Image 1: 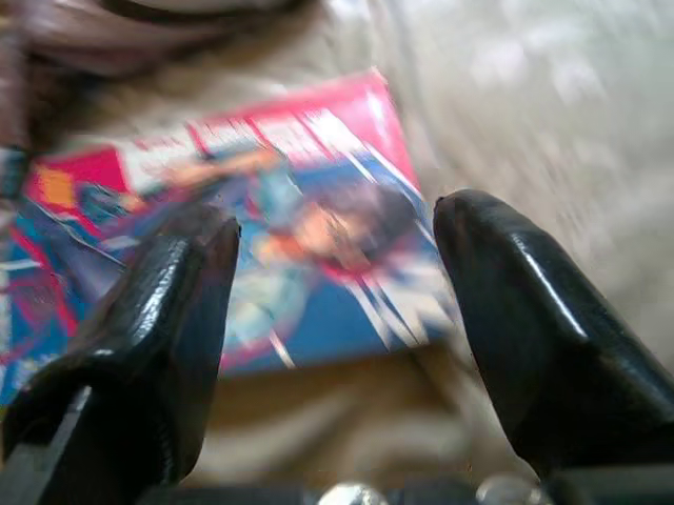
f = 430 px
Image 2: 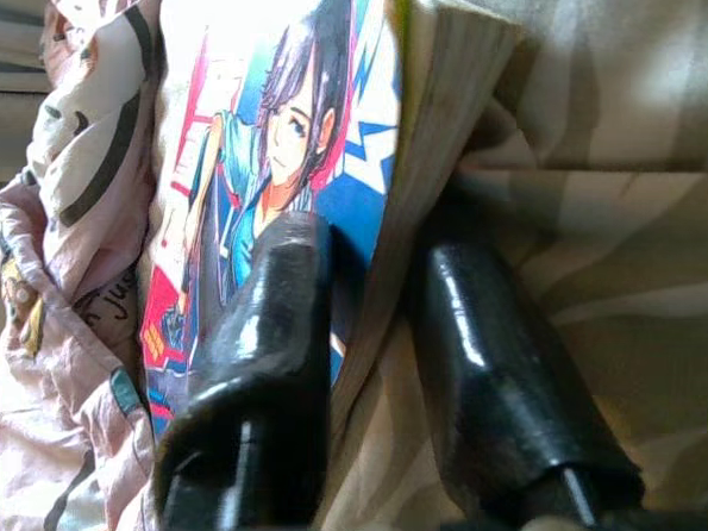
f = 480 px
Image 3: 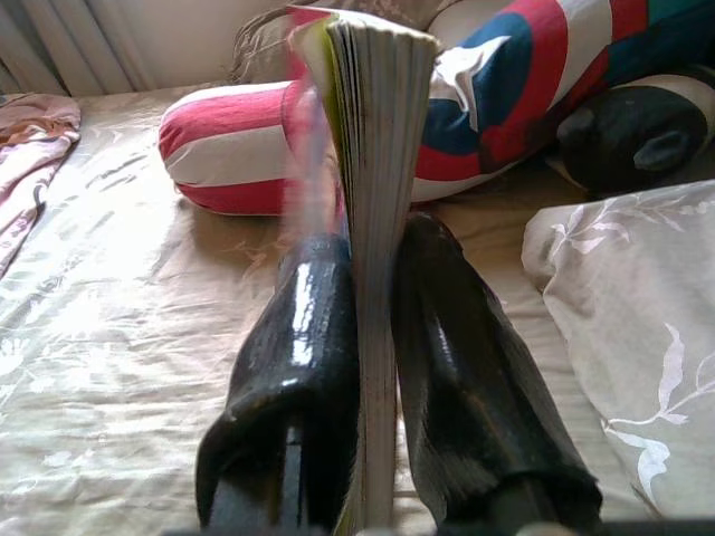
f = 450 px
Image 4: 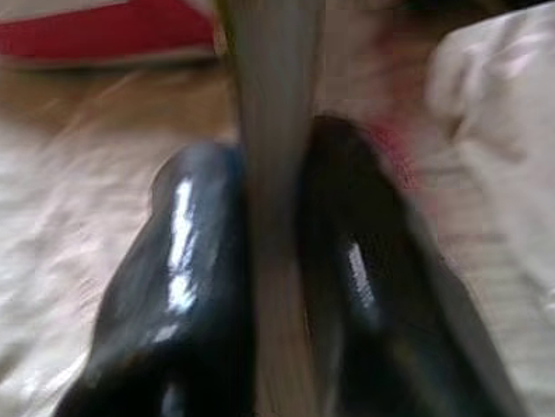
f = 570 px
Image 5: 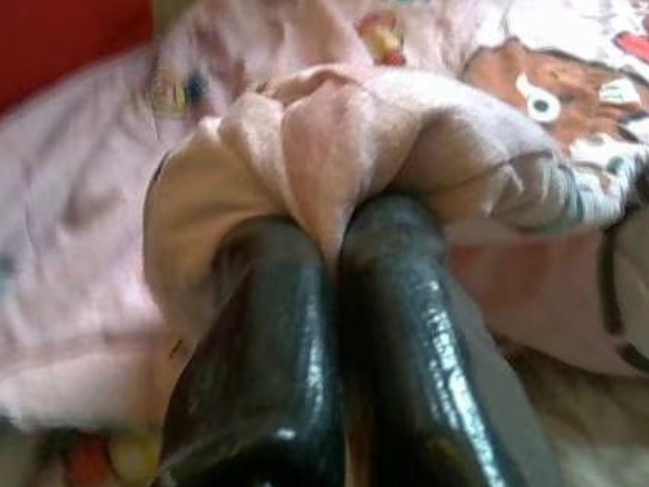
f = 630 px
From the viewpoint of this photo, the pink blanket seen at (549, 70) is 62.2 cm away.
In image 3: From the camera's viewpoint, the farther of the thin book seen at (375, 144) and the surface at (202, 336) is the surface at (202, 336).
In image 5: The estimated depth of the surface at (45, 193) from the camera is 50.8 cm.
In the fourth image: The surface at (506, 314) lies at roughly 38.0 cm from the camera.
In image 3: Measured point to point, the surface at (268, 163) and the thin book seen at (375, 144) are 59.6 cm apart.
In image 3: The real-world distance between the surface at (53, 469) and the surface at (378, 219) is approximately 53.2 cm.
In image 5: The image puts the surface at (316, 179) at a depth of 8.8 cm.
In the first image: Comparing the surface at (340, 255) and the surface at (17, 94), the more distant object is the surface at (17, 94).
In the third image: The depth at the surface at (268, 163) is 64.1 cm.
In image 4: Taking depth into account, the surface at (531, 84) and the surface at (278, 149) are 41.1 cm apart.
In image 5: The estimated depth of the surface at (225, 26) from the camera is 73.0 cm.
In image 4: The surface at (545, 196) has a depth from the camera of 39.1 cm.
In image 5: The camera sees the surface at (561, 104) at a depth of 58.6 cm.
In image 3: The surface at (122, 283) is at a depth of 66.8 cm.
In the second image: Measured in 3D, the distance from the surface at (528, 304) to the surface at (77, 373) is 28.2 cm.
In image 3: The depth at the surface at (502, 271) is 59.5 cm.
